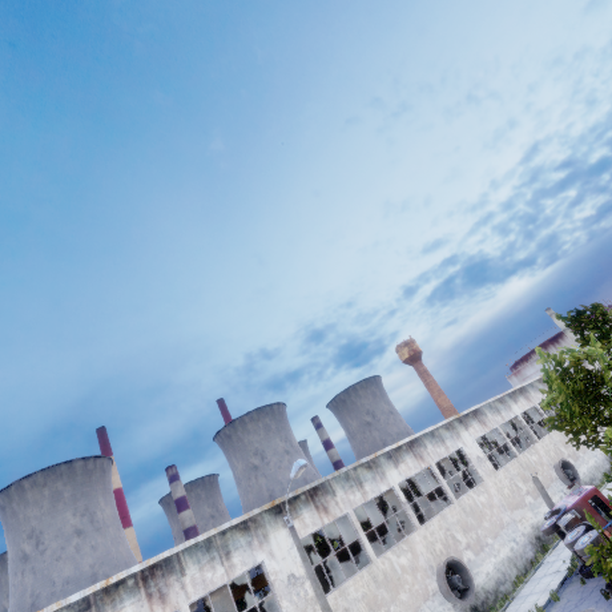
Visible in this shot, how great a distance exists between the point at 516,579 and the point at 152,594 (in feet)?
71.0

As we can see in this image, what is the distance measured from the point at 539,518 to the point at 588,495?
9.92m

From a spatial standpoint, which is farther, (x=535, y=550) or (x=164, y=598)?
(x=535, y=550)

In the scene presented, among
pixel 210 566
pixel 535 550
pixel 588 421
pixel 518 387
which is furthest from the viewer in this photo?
pixel 518 387

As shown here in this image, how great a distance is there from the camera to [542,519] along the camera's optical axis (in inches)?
1232

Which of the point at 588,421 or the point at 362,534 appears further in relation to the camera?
the point at 362,534

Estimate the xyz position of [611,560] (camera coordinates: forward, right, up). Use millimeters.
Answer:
(9816, 6838, -5750)

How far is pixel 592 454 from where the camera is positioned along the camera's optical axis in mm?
40517

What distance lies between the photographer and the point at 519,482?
107 ft

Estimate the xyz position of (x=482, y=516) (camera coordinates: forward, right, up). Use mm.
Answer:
(28510, 11535, -13940)

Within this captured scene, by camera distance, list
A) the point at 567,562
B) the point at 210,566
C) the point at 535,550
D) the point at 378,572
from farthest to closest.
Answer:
the point at 535,550, the point at 567,562, the point at 378,572, the point at 210,566

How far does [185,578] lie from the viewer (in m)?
17.9

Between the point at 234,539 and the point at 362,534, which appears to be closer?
the point at 234,539

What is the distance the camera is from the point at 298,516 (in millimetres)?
22068

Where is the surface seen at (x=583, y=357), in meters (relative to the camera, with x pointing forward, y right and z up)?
(9.35, 6.00, -1.15)

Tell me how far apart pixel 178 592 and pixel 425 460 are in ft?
57.5

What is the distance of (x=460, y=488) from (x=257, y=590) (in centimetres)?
3696

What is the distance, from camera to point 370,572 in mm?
22171

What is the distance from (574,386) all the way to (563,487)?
32.3 meters

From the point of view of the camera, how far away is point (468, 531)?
2715cm

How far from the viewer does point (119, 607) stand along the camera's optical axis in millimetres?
16250

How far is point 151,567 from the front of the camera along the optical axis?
1751 centimetres

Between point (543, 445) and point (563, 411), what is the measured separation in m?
33.3
